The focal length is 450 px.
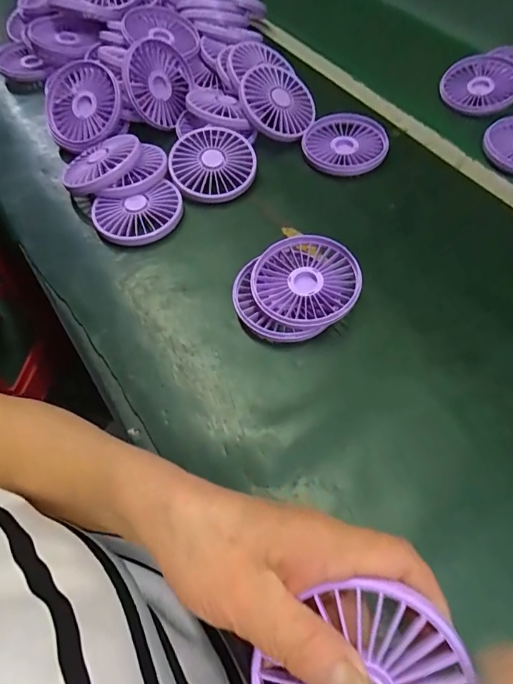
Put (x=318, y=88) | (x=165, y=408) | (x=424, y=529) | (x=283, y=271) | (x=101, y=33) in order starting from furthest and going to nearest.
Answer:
(x=318, y=88)
(x=101, y=33)
(x=283, y=271)
(x=165, y=408)
(x=424, y=529)

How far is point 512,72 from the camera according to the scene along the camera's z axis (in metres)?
0.52

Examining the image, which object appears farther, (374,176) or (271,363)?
(374,176)

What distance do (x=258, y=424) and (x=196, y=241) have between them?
194 millimetres

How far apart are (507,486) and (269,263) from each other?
0.24 metres

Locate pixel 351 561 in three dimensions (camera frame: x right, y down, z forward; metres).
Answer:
(0.039, 0.089, 0.180)

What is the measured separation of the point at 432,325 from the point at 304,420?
0.456 ft

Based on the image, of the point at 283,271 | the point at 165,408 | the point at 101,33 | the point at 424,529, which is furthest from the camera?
the point at 101,33

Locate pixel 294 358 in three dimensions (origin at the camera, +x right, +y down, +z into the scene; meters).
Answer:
(0.030, 0.013, 0.359)

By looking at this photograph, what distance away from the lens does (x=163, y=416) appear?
33.8cm

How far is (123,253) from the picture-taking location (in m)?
0.43

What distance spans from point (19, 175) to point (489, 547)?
1.800 feet

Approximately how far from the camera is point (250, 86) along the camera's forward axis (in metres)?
0.48

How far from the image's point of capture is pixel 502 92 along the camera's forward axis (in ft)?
1.68

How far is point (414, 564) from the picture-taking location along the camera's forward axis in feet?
0.61

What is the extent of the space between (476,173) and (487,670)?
43.4 centimetres

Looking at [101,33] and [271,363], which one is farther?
[101,33]

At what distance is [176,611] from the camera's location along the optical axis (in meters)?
0.30

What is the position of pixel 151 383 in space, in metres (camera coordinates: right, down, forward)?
(-0.083, 0.033, 0.355)

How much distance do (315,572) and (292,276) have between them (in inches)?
9.83

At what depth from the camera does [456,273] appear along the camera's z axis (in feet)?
1.31

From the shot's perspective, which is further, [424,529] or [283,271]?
[283,271]

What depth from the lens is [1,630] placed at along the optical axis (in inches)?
6.77
